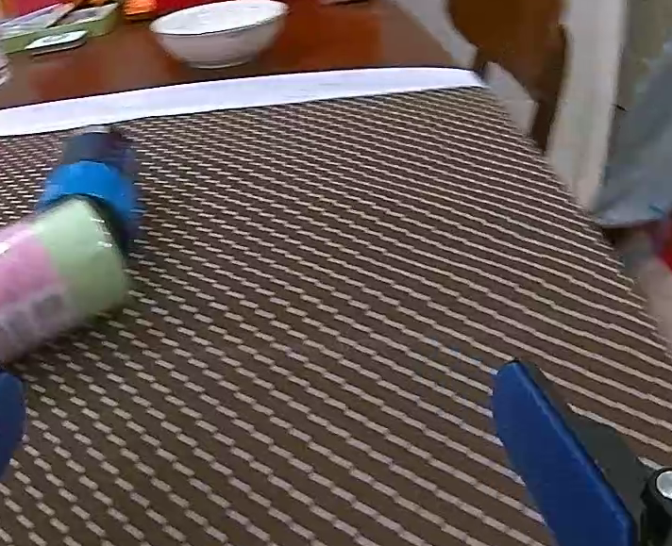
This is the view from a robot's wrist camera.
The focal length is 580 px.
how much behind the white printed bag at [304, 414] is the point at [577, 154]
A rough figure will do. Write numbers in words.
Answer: Not in frame.
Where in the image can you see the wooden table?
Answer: [349, 36]
